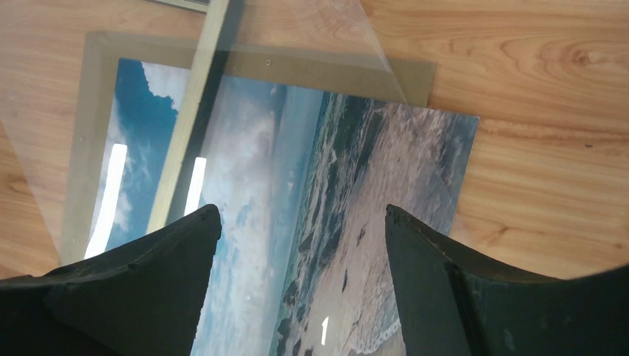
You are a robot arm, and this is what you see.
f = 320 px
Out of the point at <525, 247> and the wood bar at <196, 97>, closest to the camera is the point at <525, 247>.
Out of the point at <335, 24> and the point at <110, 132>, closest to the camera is the point at <335, 24>.
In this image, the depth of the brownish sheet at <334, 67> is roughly 24 cm.
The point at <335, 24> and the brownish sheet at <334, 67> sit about 3 cm from each other.
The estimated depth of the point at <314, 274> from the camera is 25 cm.
